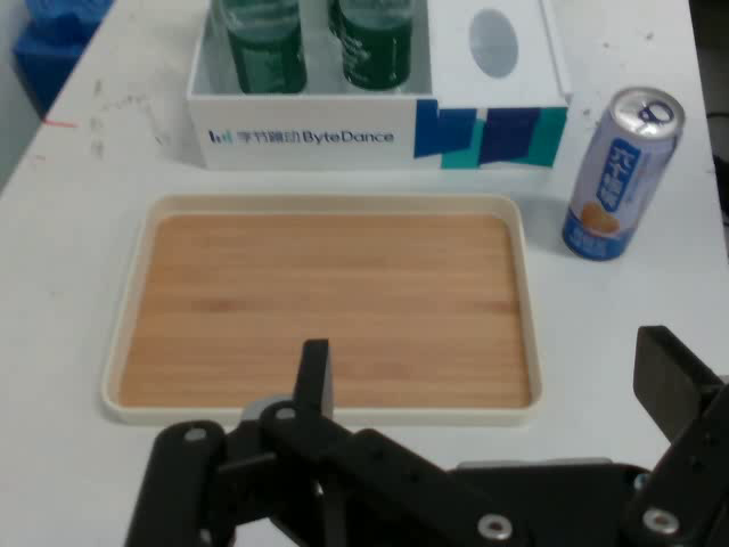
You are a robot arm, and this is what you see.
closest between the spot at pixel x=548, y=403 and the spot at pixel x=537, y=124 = The spot at pixel x=548, y=403.
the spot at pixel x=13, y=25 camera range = 796mm.
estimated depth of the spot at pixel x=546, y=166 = 594mm.
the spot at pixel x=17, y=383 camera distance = 489mm.
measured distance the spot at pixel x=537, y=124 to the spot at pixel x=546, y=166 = 55mm.
